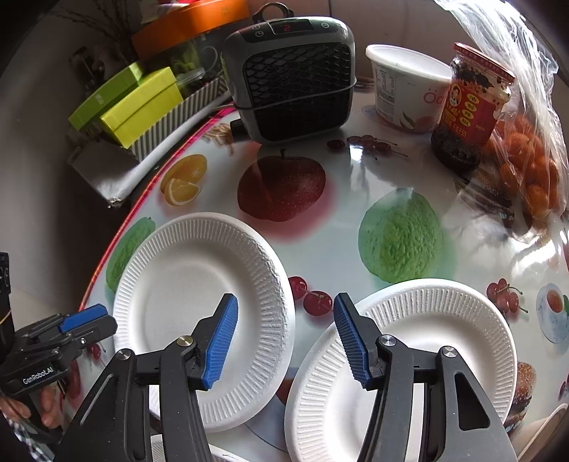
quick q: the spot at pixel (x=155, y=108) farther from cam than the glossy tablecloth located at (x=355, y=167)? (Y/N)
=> Y
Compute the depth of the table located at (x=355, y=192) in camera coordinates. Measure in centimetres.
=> 18.1 centimetres
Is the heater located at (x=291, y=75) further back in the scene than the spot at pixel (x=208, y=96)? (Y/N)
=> N
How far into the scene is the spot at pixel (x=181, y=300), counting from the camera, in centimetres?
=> 16.4 centimetres
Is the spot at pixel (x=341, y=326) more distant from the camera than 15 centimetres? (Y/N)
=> N
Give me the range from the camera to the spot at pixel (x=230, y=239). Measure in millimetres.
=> 162 millimetres
